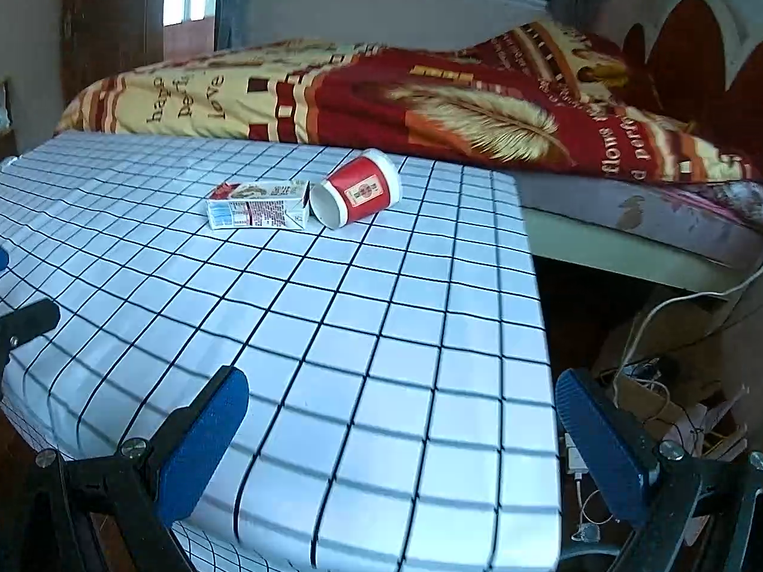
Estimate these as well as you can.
Could you tell me the width of the red paper cup in cm?
5.8

From the cardboard box at x=262, y=203, how far is the red paper cup at x=365, y=186 in cm?
10.7

how big is the red paper cup lengthwise
Report lengths in cm.
9.8

